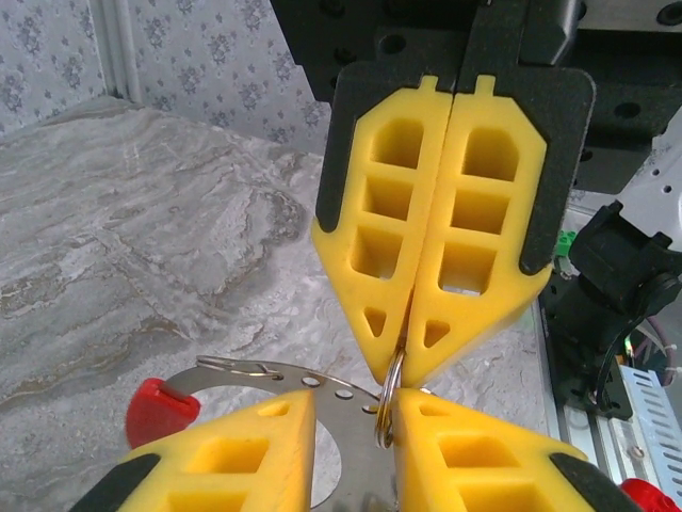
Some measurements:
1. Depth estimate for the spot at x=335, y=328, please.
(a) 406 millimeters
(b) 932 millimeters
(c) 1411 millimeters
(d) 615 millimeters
(a) 406 millimeters
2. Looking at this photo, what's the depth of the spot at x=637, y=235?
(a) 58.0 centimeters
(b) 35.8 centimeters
(b) 35.8 centimeters
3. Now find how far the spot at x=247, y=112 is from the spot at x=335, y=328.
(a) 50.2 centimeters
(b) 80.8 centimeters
(a) 50.2 centimeters
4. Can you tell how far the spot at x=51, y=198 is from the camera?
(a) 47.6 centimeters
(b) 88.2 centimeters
(a) 47.6 centimeters
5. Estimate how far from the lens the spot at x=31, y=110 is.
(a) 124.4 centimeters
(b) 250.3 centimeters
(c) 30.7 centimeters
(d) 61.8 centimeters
(d) 61.8 centimeters
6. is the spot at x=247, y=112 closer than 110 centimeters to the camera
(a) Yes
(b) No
(a) Yes
